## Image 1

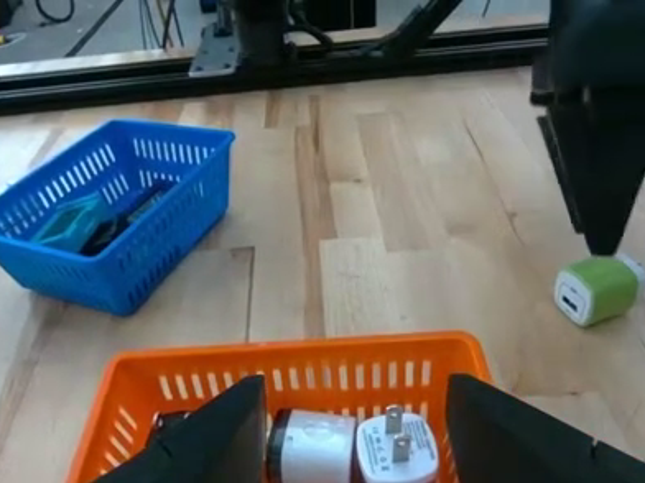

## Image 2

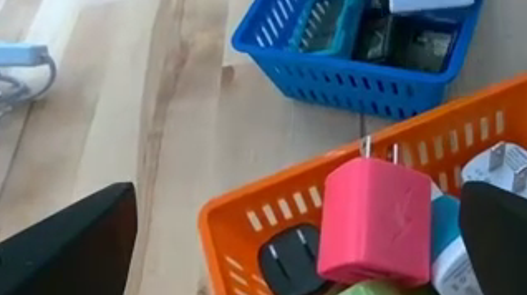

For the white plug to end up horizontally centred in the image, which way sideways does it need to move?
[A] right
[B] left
[B] left
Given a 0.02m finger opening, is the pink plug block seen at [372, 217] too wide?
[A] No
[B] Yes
[B] Yes
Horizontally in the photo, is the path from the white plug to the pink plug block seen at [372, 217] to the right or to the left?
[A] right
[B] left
[B] left
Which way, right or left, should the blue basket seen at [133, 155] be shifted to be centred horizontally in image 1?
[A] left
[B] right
[B] right
